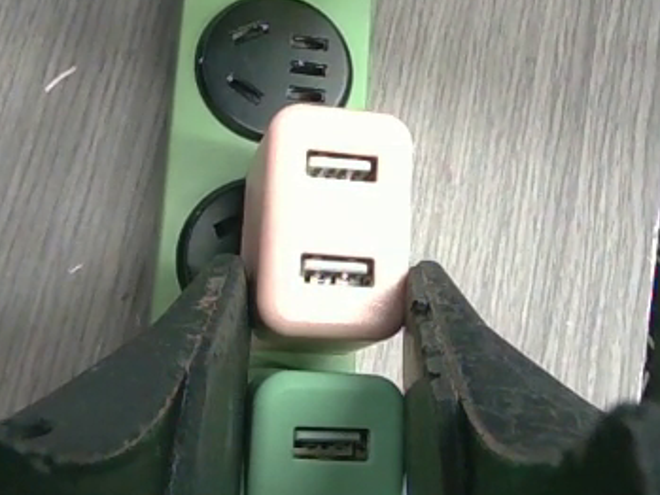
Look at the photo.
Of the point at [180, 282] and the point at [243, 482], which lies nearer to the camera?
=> The point at [243, 482].
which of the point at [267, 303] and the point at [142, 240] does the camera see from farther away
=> The point at [142, 240].
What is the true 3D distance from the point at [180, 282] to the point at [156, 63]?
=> About 6.8 cm.
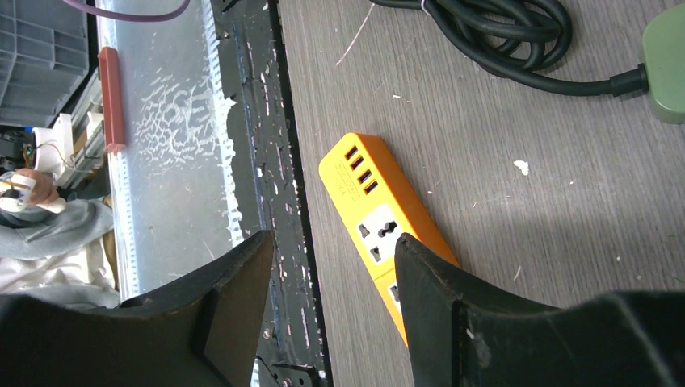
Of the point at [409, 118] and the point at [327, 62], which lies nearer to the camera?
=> The point at [409, 118].
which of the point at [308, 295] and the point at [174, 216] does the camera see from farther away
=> The point at [174, 216].
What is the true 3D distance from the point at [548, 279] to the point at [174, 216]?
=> About 49.9 cm.
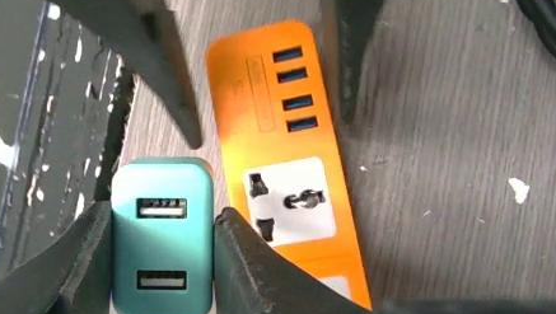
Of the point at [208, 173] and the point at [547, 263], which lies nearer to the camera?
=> The point at [208, 173].
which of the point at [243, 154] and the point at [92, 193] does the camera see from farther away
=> The point at [92, 193].
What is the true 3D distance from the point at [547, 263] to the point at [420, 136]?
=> About 7.1 cm.
